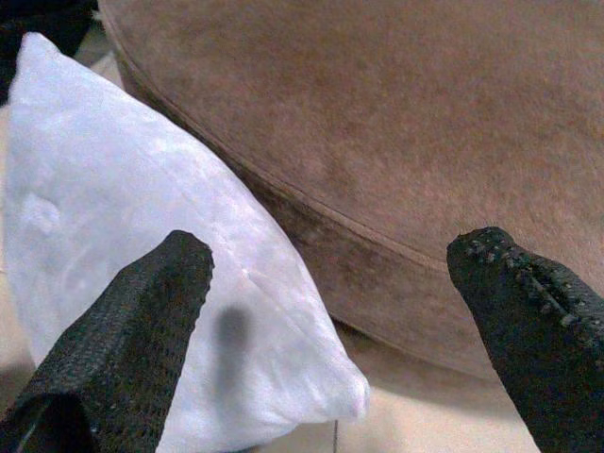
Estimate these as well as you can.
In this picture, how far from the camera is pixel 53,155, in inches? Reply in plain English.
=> The range from the camera to pixel 53,155 is 7.9in.
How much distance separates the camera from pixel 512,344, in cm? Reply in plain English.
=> The distance between the lens and pixel 512,344 is 7.8cm.
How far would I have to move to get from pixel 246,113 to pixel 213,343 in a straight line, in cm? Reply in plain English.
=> A straight line from pixel 246,113 to pixel 213,343 would be 13.4cm long.
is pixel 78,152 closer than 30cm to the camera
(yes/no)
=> Yes.
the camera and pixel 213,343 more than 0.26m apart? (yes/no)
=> No.
